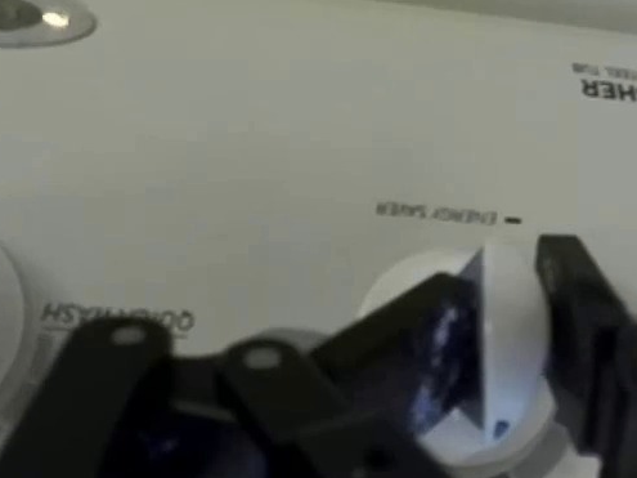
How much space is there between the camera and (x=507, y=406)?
0.162 metres

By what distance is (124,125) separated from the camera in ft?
0.587

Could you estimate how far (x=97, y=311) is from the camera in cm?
16.5

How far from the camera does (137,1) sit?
0.628 feet

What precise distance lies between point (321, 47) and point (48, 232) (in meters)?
0.068

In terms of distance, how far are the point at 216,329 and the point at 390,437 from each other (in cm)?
6.3

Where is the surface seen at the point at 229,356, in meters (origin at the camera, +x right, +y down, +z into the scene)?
(-0.011, 0.015, 0.122)

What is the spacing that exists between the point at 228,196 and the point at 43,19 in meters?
0.052

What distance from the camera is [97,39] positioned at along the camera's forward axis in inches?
7.29

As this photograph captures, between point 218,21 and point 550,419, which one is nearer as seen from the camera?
point 550,419

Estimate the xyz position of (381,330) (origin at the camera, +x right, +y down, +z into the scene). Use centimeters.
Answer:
(0.9, 1.3, 13.4)

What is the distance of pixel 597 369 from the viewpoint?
137 mm

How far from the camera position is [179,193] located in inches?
6.93

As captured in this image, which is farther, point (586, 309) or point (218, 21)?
point (218, 21)

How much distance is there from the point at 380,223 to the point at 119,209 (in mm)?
49

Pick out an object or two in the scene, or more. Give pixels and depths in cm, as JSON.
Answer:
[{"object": "white temperature knob", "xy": [515, 347], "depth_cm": 15.9}]

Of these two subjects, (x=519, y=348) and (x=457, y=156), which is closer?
(x=519, y=348)

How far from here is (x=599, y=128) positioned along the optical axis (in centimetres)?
20.1
